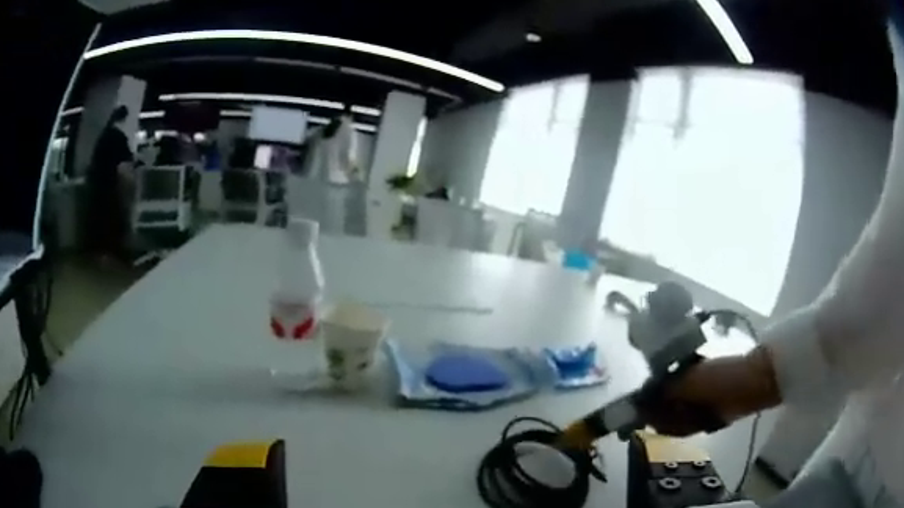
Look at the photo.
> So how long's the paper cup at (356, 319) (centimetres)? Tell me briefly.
Maybe 8.7 centimeters.
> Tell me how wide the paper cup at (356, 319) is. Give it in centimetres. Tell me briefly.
It measures about 5.9 centimeters.
